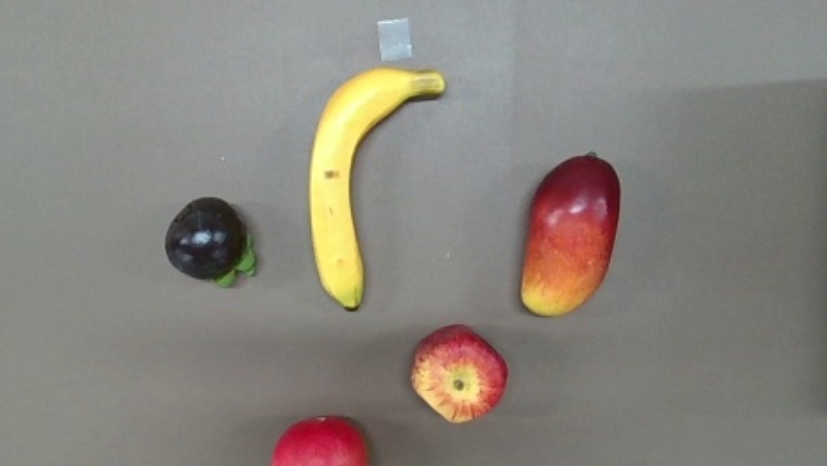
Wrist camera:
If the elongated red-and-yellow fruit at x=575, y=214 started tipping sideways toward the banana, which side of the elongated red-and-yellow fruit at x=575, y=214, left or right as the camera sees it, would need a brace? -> left
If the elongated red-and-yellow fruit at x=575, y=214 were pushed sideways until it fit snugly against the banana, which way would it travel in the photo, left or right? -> left
